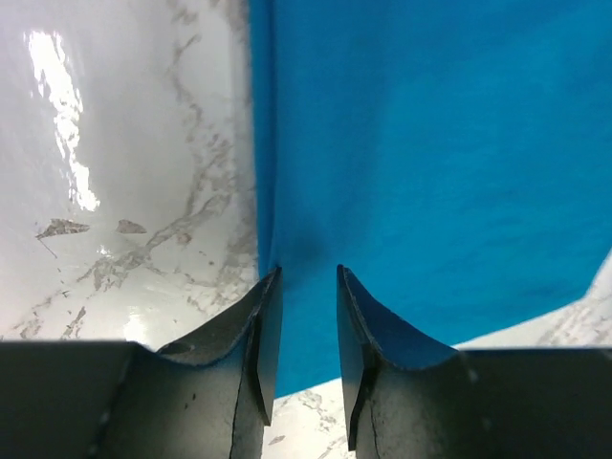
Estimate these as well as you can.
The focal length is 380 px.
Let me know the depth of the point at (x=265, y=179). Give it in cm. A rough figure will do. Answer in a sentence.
It's about 14 cm away.
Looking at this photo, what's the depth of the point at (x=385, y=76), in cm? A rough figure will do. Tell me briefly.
13 cm or so.
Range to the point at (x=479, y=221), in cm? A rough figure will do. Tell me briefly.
18 cm or so.
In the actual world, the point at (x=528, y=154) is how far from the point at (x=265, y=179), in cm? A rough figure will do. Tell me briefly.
12 cm
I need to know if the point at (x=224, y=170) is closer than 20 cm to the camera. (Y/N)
Y
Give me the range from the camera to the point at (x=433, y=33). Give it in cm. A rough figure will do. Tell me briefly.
Roughly 13 cm.
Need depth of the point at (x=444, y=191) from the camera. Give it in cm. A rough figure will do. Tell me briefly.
16 cm from the camera.
